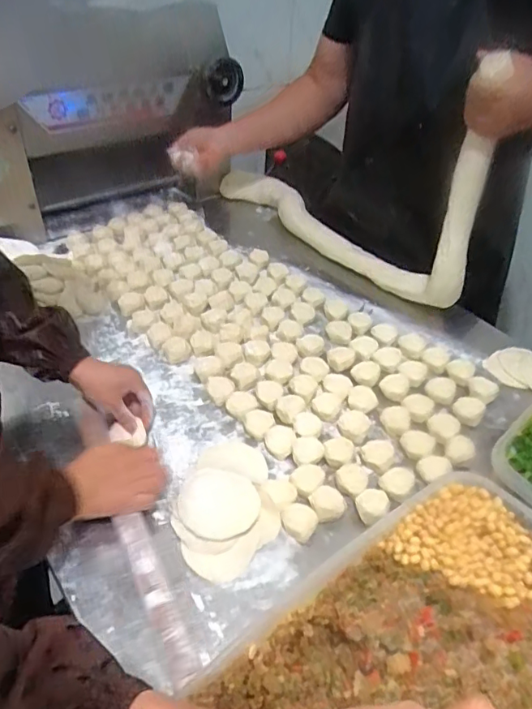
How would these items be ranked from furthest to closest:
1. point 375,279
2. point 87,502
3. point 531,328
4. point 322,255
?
point 531,328, point 322,255, point 375,279, point 87,502

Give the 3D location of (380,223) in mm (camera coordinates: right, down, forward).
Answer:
(226, -257, 1053)

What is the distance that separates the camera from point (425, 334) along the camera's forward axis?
2.915ft

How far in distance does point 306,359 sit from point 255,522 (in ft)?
0.956

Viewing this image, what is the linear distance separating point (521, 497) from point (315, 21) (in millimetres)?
1530

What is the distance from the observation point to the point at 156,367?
2.667ft

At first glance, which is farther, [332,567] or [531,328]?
[531,328]

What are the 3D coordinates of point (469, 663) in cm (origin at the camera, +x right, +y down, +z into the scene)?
(14.9, 22.6, 39.3)

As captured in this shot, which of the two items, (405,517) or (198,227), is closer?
(405,517)

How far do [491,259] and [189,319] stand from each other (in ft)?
1.762

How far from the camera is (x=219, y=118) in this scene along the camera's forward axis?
120.7 centimetres

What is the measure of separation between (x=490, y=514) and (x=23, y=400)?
23.61 inches

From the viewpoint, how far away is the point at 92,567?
58.0cm

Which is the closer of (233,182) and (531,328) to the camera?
(233,182)

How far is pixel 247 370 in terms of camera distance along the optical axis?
0.790 m

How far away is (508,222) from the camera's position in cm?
90.9

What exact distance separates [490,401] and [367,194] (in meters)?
0.460

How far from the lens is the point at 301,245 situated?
1111 mm

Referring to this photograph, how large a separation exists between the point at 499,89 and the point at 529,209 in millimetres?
1002

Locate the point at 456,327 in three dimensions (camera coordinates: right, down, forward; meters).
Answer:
(0.366, -0.052, 1.025)

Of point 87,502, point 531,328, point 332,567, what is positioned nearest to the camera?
point 332,567

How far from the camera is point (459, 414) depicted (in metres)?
0.756

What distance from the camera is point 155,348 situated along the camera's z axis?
83.5 centimetres
